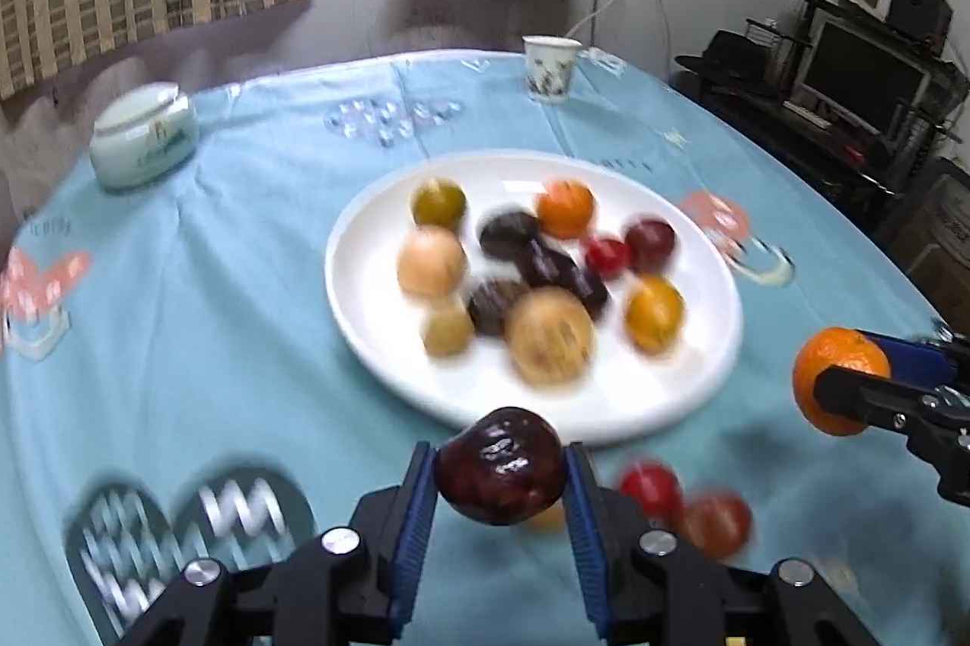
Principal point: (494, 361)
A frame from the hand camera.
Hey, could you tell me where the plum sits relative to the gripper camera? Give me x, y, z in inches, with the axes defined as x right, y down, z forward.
[0.0, 1.1, 4.0]
